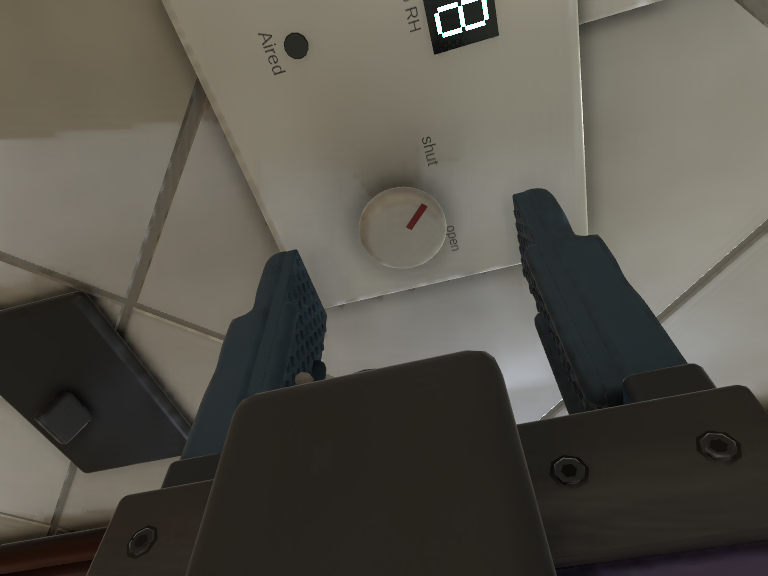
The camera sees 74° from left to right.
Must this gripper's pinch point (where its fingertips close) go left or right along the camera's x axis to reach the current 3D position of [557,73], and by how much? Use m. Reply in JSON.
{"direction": "right", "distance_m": 0.046}

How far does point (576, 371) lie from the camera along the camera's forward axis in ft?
0.300

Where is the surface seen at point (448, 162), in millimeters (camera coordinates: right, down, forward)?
(23, -44, 178)

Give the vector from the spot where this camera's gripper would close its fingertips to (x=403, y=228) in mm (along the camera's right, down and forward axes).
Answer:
(-2, -11, 12)

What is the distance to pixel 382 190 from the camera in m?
0.184

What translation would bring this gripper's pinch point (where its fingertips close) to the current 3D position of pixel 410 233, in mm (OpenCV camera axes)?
(0, -9, 13)

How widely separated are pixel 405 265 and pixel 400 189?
0.090ft

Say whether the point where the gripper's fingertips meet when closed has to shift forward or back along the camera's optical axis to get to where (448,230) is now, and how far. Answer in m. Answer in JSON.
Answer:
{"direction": "forward", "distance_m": 0.036}

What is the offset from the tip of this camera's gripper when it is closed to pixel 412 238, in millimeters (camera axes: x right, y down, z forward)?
(1, -8, 14)

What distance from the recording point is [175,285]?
0.235 meters

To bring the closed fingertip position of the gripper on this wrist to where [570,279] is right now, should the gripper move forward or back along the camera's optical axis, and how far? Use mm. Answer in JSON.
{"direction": "back", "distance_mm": 49}

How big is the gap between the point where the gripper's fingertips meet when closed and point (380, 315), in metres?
0.092

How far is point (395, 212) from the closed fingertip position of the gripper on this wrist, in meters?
0.019

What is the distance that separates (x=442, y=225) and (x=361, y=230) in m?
0.027

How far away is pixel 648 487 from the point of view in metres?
0.060

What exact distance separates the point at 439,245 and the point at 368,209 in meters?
0.028

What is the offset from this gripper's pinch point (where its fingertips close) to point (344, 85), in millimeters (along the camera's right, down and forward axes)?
(-21, -56, 5)

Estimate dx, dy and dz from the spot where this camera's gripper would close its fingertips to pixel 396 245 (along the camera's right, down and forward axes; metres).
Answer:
(-0.004, -0.006, 0.016)

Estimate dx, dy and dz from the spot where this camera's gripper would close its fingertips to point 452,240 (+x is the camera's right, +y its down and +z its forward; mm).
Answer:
(18, -10, 38)

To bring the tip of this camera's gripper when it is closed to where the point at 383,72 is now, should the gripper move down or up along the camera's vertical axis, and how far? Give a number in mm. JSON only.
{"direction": "up", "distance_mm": 59}
